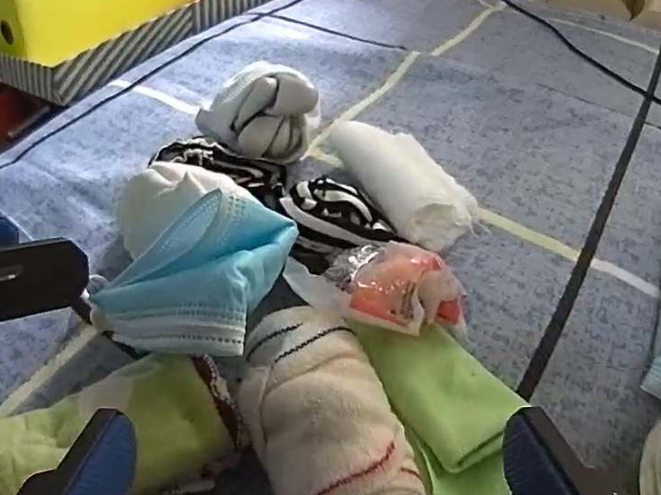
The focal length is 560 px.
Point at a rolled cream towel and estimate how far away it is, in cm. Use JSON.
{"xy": [336, 447], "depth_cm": 15.0}
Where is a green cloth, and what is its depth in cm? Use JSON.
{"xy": [455, 410], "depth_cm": 18.4}
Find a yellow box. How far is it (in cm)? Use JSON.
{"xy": [100, 2], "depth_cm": 45.9}
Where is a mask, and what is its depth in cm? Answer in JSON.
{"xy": [191, 283], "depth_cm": 16.8}
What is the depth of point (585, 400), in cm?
19.9
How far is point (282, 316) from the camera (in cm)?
18.8
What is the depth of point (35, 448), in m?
0.163
